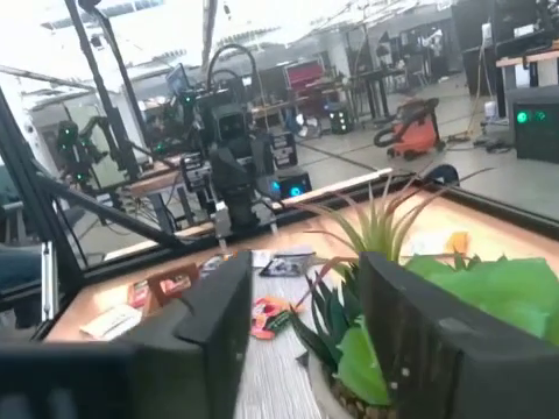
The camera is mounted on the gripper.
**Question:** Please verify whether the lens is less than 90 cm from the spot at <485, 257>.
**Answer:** Yep

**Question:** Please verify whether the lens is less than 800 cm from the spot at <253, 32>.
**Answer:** Yep

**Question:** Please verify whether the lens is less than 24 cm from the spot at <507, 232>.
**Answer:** Nope

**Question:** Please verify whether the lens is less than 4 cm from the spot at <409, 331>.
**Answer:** Nope

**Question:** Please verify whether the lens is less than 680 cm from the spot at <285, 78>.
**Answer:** Yep

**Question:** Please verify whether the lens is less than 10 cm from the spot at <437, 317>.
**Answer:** Yep

